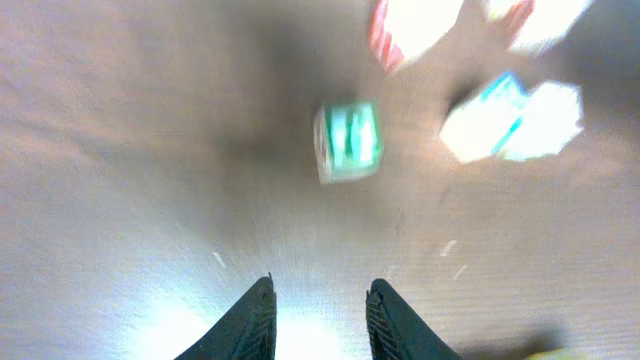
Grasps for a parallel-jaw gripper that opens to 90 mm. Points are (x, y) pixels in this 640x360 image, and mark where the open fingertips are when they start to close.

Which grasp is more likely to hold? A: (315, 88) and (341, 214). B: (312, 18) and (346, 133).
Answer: A

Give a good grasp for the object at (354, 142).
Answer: [[337, 211], [338, 89]]

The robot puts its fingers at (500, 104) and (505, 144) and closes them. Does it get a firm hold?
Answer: No

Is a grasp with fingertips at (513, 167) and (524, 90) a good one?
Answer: Yes

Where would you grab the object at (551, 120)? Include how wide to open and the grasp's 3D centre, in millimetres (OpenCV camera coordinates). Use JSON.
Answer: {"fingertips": [[497, 77], [508, 173]], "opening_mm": 74, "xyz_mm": [136, -42, 242]}

